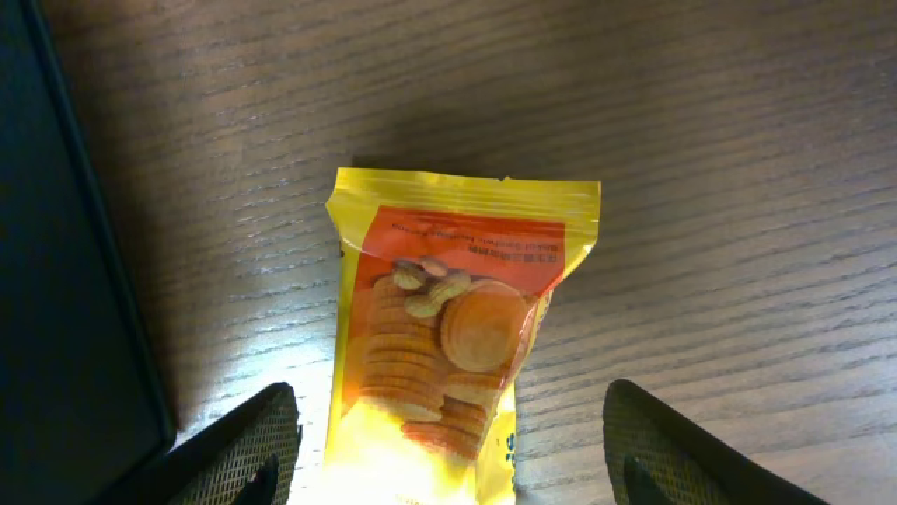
### Estimate depth: the yellow snack packet. Answer in inches. Roughly is fine. Just the number.
4

